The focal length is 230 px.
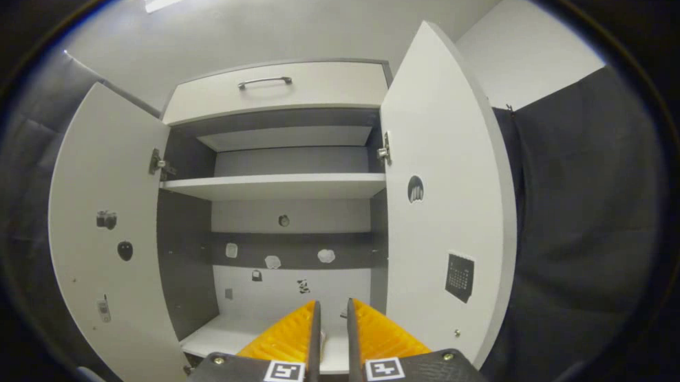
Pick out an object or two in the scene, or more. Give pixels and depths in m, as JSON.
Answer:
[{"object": "shoe cabinet", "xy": [281, 185], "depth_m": 0.420}, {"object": "bottom shelf", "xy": [226, 336], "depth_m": 0.410}, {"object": "drawer", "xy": [274, 92], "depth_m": 0.402}]

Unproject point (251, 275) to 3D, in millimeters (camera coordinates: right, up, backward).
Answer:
(-267, -286, -586)

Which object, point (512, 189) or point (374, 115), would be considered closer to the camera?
point (512, 189)

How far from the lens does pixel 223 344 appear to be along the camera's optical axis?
0.363 metres

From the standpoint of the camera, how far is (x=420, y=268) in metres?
0.227

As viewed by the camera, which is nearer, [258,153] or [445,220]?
[445,220]

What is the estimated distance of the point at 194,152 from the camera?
497mm

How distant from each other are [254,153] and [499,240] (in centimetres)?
67.3

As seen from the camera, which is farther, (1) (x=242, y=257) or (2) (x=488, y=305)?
(1) (x=242, y=257)

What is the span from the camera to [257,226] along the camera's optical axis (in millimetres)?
627

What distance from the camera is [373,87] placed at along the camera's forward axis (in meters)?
0.422

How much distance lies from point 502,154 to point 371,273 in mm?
553

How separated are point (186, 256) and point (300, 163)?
0.441 metres

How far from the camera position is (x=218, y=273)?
1.898 ft

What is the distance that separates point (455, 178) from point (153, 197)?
50.0 cm

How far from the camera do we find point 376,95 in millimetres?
414

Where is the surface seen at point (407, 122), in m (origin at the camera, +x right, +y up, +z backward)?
(0.090, 0.106, -0.277)

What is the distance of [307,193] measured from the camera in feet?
1.724
